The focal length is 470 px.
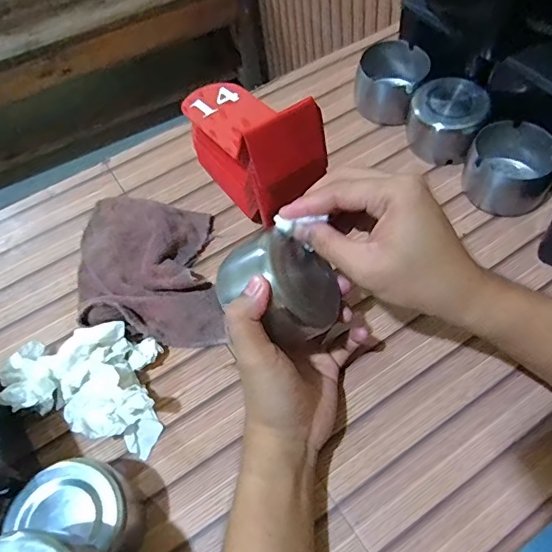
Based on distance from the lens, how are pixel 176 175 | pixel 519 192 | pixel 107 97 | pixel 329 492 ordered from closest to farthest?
pixel 329 492 < pixel 519 192 < pixel 176 175 < pixel 107 97

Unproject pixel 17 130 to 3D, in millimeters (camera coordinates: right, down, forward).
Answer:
(-824, -459, 1644)

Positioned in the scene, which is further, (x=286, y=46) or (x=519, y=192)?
(x=286, y=46)

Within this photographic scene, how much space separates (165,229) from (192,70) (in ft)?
4.414

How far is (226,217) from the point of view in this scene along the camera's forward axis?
1.642 ft

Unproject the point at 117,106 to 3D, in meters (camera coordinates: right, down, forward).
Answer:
(-0.524, -0.563, 1.694)

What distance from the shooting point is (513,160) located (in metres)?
0.497

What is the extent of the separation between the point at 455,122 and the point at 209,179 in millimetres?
262

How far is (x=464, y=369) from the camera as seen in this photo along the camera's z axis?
1.263ft

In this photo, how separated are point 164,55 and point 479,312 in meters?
1.578

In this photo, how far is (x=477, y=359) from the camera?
1.268 feet

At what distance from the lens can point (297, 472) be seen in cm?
30.5

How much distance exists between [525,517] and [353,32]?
104.1 cm

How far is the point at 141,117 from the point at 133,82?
4.35 inches

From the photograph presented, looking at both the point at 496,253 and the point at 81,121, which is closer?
the point at 496,253

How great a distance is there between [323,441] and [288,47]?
129.5cm

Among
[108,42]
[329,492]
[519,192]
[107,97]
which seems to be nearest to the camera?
[329,492]

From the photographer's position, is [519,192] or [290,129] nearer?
[290,129]

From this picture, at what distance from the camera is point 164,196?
52.3cm

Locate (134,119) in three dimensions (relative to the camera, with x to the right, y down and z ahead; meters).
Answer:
(-0.479, -0.531, 1.723)

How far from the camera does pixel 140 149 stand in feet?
1.864

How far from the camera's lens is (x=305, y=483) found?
0.313 meters

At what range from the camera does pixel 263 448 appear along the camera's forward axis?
0.305 meters
